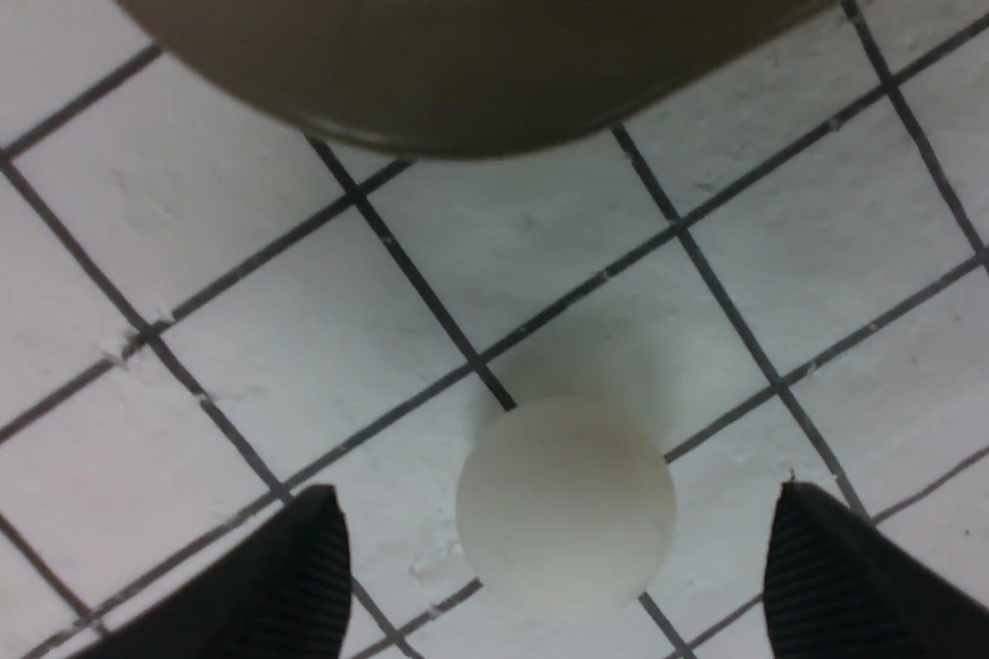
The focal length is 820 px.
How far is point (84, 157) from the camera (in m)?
0.147
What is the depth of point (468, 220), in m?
0.154
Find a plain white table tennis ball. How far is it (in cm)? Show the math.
Pixel: (565, 486)
Opposite edges: (471, 454), (661, 563)
Size in the image = √((661 − 471)² + (563 − 454)²) = 219 px
True size ≈ 3.7 cm
Depth = focal length × true size / size in the image = 820 × 3.7 / 219 = 13.9 cm
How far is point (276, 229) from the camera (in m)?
0.152
